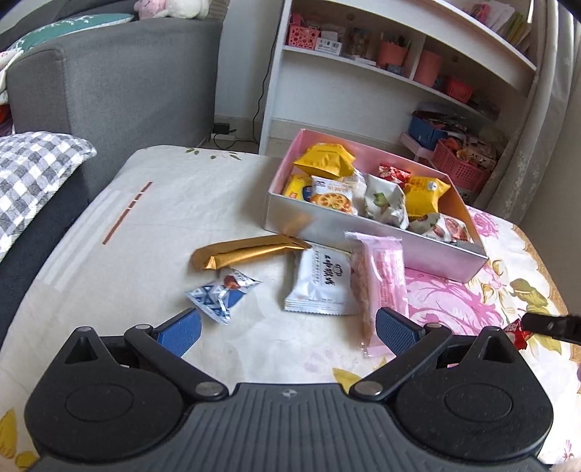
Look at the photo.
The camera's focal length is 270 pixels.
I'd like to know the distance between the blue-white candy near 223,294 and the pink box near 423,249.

Around 18.9 centimetres.

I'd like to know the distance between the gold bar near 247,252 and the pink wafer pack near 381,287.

Around 11.2 centimetres.

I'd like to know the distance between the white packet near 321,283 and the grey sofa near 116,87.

Around 45.4 centimetres.

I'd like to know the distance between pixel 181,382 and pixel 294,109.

Around 118.8 centimetres.

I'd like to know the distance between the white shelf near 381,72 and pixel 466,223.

Around 75.8 centimetres.

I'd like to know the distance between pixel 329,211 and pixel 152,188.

Around 20.4 centimetres.

